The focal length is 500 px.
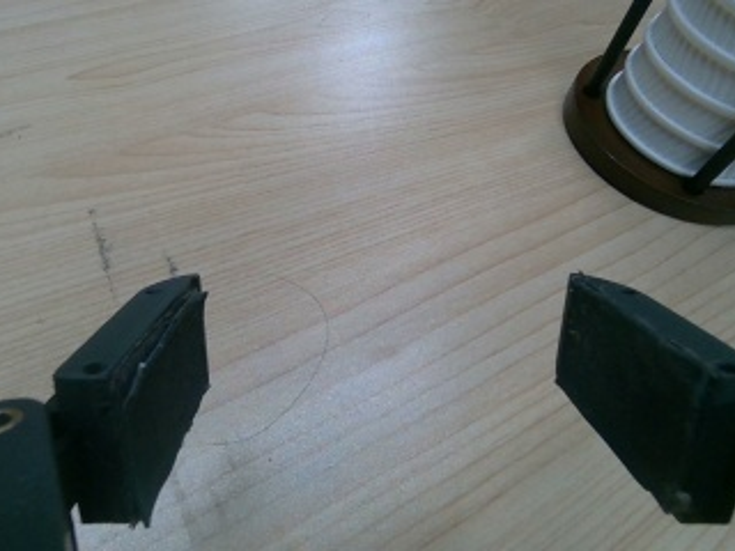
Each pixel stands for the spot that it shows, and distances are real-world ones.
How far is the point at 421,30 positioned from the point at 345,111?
8.0 cm

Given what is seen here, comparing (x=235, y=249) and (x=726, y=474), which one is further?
(x=235, y=249)

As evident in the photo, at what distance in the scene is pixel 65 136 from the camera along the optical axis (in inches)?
7.53

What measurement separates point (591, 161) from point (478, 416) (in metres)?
0.133

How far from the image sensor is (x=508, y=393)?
0.536 feet

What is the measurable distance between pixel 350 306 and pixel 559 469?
0.266 feet

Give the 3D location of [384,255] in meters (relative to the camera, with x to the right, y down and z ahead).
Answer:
(0.006, -0.007, 0.184)

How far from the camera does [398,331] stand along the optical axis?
16.9cm

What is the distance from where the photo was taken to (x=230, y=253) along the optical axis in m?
0.174

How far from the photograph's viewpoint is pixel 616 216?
21.3cm

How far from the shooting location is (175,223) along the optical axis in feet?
0.581

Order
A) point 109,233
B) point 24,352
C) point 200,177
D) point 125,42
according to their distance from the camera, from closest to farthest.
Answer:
point 24,352 < point 109,233 < point 200,177 < point 125,42

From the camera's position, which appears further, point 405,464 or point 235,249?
point 235,249

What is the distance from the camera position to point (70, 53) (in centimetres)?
21.7

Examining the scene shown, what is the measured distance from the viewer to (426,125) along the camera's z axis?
0.742 ft

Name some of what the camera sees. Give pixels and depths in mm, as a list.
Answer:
- thin curved scratch (325, 338): 163 mm

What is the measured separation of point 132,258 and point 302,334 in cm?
6.6

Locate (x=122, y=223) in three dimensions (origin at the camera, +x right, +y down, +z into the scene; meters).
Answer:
(-0.089, -0.019, 0.173)
